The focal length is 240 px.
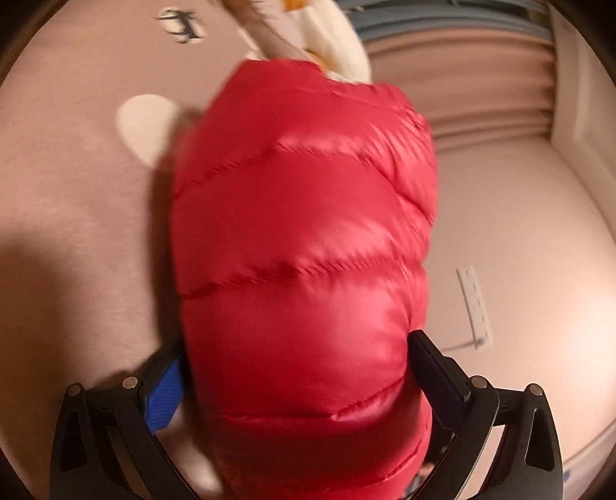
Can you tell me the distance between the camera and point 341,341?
0.07 meters

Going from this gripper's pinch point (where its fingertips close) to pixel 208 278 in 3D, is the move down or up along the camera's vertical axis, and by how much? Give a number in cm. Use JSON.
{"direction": "up", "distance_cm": 3.0}

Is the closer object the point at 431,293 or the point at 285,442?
the point at 285,442

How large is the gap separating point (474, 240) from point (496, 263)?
18.2cm

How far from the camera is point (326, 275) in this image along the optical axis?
70 mm

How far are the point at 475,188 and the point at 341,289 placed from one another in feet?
5.19

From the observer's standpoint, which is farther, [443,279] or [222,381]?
[443,279]

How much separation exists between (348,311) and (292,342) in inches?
0.77

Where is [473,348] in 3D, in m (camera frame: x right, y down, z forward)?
(0.756, 0.387, 0.837)

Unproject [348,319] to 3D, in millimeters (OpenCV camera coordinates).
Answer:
(12, 17, 71)

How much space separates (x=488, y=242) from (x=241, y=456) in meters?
1.37

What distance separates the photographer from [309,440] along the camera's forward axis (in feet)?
0.23

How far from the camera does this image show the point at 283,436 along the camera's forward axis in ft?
0.23

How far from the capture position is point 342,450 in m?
0.07

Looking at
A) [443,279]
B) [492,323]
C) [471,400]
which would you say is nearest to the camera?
[471,400]

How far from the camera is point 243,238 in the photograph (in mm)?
73

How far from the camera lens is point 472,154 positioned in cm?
126.4

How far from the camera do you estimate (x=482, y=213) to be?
1.08 metres

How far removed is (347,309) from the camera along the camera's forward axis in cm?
7.1

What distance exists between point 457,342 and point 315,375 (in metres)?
1.12

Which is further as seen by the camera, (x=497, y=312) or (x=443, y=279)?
(x=443, y=279)

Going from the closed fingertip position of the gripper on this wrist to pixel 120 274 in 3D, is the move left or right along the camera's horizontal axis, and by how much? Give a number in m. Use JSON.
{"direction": "left", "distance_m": 0.078}

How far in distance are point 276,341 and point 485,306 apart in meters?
1.20

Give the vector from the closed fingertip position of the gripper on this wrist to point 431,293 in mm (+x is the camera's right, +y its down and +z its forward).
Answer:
(618, 113, 937)

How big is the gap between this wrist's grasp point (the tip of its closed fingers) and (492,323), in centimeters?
114.1

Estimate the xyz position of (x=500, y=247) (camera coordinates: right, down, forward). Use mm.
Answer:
(1023, -84, 951)

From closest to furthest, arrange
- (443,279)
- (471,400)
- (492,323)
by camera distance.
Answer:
(471,400) < (492,323) < (443,279)
